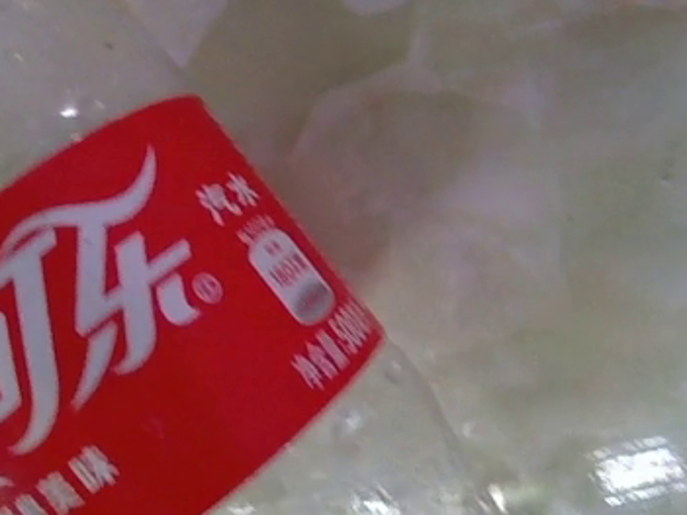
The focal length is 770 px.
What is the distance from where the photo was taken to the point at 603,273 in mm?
139

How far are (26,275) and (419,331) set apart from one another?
0.256 ft

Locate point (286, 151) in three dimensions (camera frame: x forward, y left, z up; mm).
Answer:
(142, 11, 19)

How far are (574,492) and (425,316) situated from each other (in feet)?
0.15

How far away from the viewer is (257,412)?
8.8 cm

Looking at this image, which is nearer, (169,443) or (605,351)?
(169,443)

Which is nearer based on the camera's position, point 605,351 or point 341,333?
point 341,333

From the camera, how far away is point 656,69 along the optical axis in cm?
13.3

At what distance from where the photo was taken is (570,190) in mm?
137

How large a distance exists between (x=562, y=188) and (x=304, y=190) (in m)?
0.05

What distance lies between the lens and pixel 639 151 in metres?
0.14

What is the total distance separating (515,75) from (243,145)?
1.98 inches

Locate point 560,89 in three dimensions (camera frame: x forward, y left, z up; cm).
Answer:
(13.5, -3.8, 2.9)

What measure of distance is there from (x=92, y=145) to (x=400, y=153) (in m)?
0.06

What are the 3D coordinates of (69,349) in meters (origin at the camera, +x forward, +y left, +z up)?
(0.086, 0.031, -0.011)

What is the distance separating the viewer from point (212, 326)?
89 millimetres

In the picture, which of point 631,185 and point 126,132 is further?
point 631,185

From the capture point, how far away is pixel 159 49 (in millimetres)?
138

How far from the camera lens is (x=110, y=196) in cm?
8.9

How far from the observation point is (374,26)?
0.14 m
